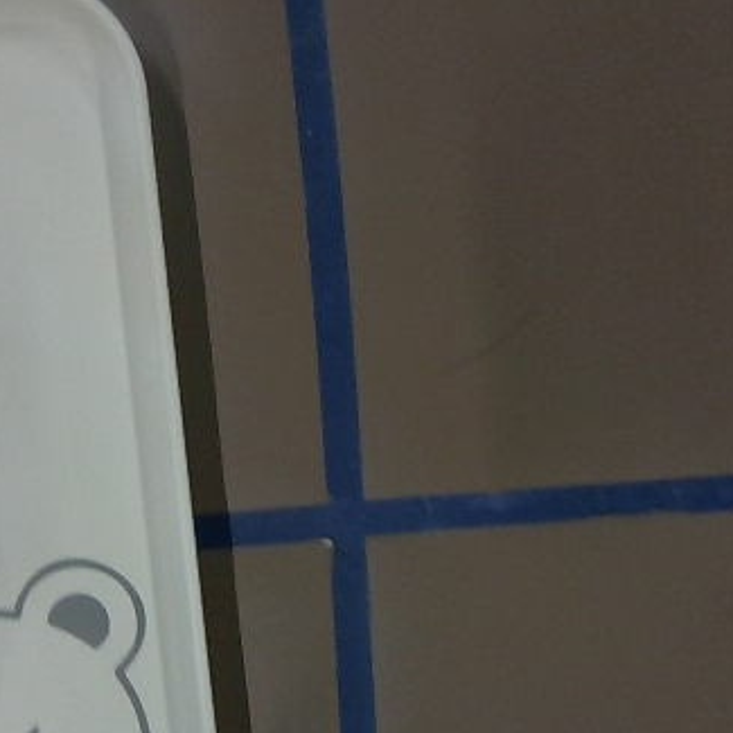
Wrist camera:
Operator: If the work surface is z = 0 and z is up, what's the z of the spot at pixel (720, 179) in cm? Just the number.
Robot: 0.0
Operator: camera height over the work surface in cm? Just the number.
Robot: 29.2
